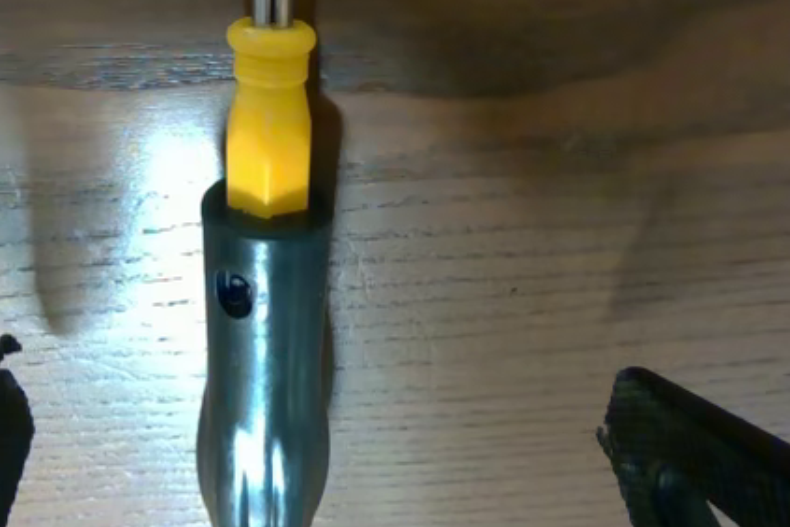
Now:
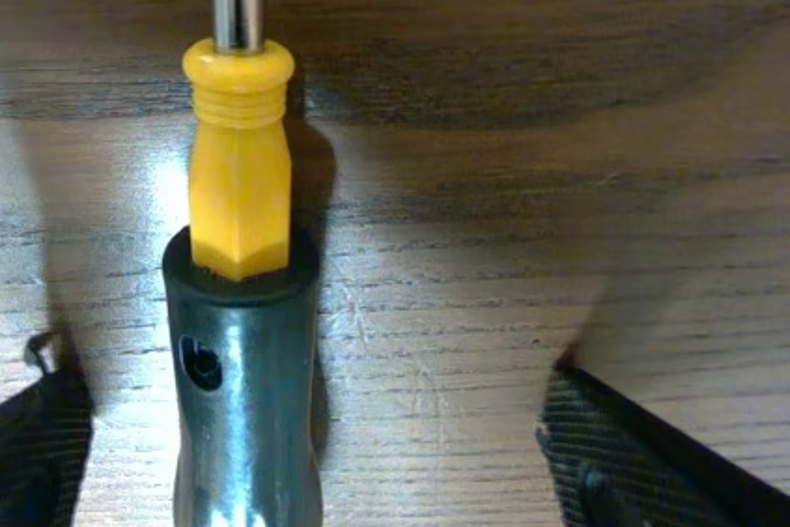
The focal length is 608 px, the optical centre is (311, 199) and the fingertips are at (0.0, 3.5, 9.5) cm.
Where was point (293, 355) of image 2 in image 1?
[311, 287]
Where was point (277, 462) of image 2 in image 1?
[294, 390]
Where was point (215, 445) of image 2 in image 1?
[242, 370]
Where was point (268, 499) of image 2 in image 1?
[286, 425]
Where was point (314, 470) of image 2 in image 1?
[324, 413]
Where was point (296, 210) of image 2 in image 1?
[313, 163]
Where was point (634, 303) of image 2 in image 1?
[596, 254]
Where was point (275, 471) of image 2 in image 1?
[293, 398]
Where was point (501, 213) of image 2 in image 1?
[484, 172]
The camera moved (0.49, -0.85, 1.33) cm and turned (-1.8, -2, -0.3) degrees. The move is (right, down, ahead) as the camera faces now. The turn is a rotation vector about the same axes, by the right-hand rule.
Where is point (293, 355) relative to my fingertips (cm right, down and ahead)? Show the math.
In image 1: (311, 287)
Lens distortion: small
Corrected for the turn = (311, 287) rotated by (1.8, 2, 0.3) degrees = (332, 268)
Disparity in y = 268 - 355 = -87 px
Pixels from centre = 268 - 199 = 69 px
Depth = (focal length × move down - pixels from centre × move ahead) / disparity = (608 × (-0.85) - 69 × 1.33) / (-87) = (-516.8 - 91.77) / (-87) = -608.57 / (-87) = 7.0 cm
Right of the camera = (x - centre x) × depth / focal length = (293 - 311) × 7.0 / 608 = -0.2 cm
Down from the camera = (y - centre y) × depth / focal length = (355 - 199) × 7.0 / 608 = 1.8 cm
Offset = (right, down, depth) - fingertips = (-0.2, 1.8, 7.0) - (0.0, 3.5, 9.5) = (-0.2, -1.7, -2.5) cm
Would the fingertips close on that exact spot? no
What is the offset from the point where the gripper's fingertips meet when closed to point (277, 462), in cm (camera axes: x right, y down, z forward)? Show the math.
In image 1: (294, 390)
Lens distortion: small
Corrected for the turn = (294, 390) rotated by (1.8, 2, 0.3) degrees = (314, 369)
Disparity in y = 369 - 462 = -93 px
Pixels from centre = 369 - 199 = 170 px
Depth = (focal length × move down - pixels from centre × move ahead) / disparity = (608 × (-0.85) - 170 × 1.33) / (-93) = (-516.8 - 226.1) / (-93) = -742.9 / (-93) = 8.0 cm
Right of the camera = (x - centre x) × depth / focal length = (277 - 311) × 8.0 / 608 = -0.4 cm
Down from the camera = (y - centre y) × depth / focal length = (462 - 199) × 8.0 / 608 = 3.5 cm
Offset = (right, down, depth) - fingertips = (-0.4, 3.5, 8.0) - (0.0, 3.5, 9.5) = (-0.4, 0.0, -1.5) cm
Would the fingertips close on that exact spot? yes
